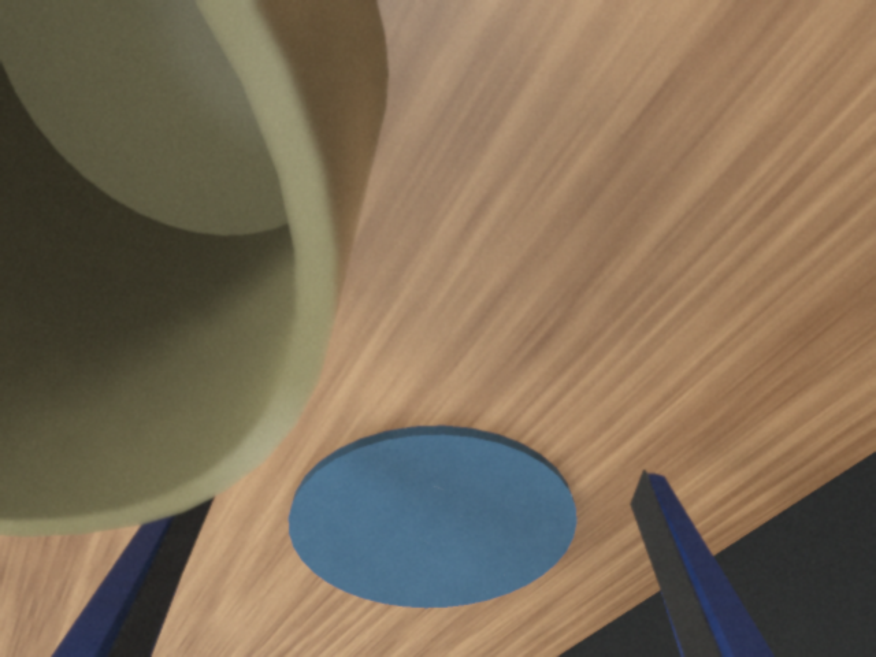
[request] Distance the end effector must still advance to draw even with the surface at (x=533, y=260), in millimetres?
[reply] 35
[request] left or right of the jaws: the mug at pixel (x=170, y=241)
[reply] left
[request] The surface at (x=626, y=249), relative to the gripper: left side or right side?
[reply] right
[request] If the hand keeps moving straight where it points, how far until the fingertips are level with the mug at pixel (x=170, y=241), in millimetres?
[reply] 22
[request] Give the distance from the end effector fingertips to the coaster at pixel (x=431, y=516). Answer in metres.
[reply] 0.064
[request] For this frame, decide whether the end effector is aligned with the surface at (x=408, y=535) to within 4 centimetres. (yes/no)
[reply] no
